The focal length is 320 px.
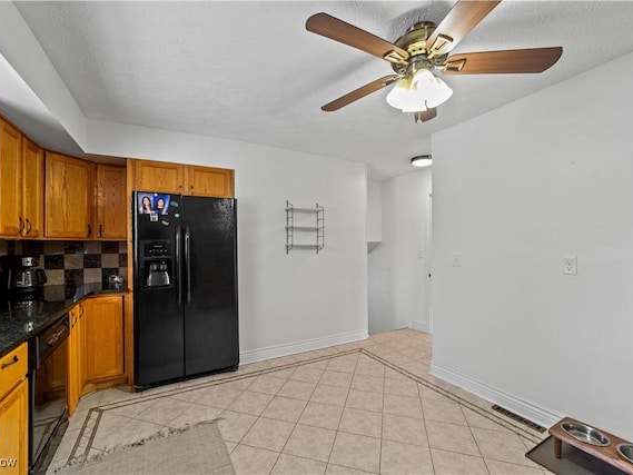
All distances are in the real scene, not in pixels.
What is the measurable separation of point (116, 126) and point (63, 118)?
0.75 m

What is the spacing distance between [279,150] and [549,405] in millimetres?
3240

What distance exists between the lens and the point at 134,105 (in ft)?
8.12

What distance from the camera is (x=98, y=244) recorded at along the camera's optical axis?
10.3 feet

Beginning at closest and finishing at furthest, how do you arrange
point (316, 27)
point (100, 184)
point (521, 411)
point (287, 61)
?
point (316, 27) → point (287, 61) → point (521, 411) → point (100, 184)

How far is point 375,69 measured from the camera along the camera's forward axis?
201cm

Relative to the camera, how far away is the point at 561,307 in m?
2.20

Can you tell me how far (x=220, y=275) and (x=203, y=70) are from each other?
172 centimetres

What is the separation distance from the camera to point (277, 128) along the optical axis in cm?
301

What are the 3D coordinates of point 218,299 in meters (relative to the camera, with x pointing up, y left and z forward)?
(-0.58, 0.91, 2.98)

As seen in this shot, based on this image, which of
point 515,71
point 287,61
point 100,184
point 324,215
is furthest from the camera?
point 324,215

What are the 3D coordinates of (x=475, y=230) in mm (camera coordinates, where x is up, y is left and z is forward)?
(56, -1344, 2761)

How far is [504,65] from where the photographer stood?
5.08ft

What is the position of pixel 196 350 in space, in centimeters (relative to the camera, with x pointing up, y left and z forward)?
(-102, 108, 287)

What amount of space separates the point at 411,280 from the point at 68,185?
4.20 metres

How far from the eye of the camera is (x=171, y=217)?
9.08ft

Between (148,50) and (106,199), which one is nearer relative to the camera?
(148,50)

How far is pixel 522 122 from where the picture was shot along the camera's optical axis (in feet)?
7.95

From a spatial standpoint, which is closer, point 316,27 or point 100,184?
point 316,27

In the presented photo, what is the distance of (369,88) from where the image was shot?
1764 mm

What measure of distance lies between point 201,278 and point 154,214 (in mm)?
692

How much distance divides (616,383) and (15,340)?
124 inches

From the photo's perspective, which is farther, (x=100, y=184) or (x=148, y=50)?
(x=100, y=184)
